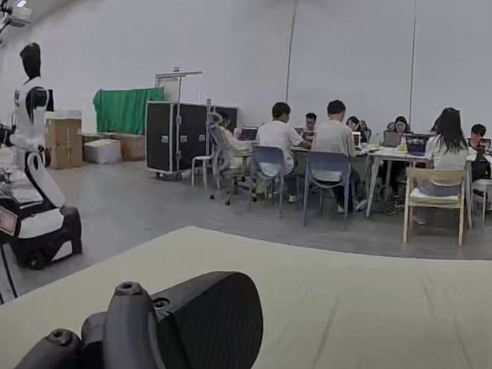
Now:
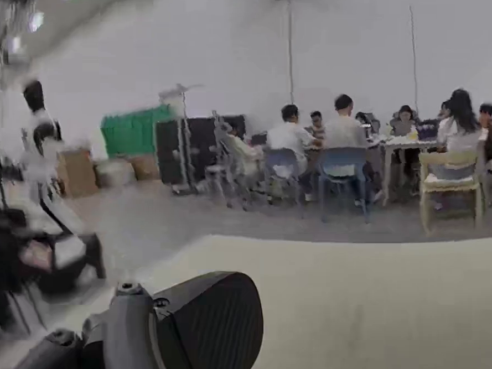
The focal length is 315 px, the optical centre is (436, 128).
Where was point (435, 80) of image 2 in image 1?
[429, 95]
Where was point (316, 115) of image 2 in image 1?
[310, 117]
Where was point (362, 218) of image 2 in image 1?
[342, 226]
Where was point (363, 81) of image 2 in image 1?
[358, 88]
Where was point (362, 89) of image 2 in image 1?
[357, 96]
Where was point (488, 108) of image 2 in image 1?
[481, 129]
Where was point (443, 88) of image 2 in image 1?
[435, 104]
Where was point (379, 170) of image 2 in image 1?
[366, 179]
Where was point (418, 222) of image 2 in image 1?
[399, 236]
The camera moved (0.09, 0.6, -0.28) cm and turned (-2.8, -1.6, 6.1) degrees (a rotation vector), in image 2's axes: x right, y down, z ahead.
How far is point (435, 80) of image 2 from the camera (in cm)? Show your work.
In image 1: (429, 95)
Lens distortion: small
Without the rotation = (429, 95) rotated by (2.8, 1.6, -6.1) degrees = (433, 80)
Disparity in x = 433 − 435 = -2 px, too small to triangulate
Depth ≈ 608.4 cm
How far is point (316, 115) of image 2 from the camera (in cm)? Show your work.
In image 1: (310, 117)
Lens distortion: too large to triangulate
Depth ≈ 520.1 cm
